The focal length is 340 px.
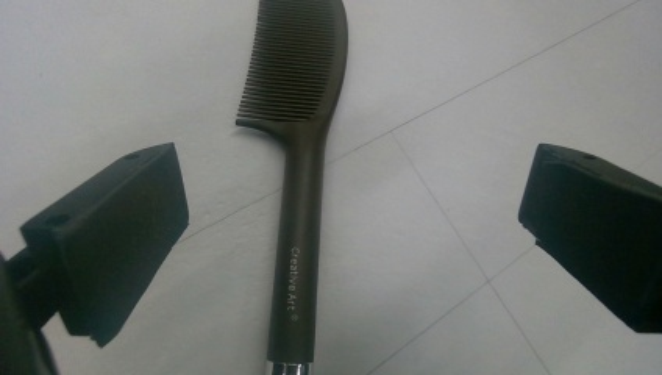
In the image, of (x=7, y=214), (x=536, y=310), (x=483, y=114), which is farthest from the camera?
(x=483, y=114)

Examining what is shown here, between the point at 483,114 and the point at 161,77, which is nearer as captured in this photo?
the point at 161,77

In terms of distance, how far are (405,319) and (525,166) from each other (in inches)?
4.41

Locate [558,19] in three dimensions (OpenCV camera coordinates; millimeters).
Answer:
(155, -115, 229)

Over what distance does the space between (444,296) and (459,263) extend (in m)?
0.019

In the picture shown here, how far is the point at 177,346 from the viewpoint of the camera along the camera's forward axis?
5.55 inches

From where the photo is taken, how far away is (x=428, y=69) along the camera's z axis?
200 millimetres

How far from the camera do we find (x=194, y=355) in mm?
141

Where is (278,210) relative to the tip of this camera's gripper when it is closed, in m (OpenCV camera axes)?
(-0.030, 0.015, 0.056)

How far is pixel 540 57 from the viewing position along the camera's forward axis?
218mm

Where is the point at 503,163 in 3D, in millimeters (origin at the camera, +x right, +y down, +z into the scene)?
(98, -14, 191)

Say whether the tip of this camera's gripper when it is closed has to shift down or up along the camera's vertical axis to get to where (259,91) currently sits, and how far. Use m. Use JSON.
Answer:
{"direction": "up", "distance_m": 0.045}

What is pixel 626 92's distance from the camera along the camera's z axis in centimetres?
22.1

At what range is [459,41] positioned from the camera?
0.210 metres

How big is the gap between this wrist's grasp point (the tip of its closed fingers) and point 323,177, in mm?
63

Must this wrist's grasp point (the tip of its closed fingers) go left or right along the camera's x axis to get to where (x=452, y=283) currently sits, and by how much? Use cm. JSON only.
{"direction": "right", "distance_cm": 5.5}

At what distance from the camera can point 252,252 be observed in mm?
156

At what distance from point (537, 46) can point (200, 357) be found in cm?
26.3

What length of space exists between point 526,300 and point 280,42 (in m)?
0.189

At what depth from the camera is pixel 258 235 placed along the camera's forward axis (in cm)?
15.9

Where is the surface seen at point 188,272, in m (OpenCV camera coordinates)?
(-0.063, 0.037, 0.149)

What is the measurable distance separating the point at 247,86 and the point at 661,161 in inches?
10.02

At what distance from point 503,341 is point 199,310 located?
14.4 centimetres

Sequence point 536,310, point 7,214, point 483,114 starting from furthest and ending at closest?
1. point 483,114
2. point 536,310
3. point 7,214

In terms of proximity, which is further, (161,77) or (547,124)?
(547,124)

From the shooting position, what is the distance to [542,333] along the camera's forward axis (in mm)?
168
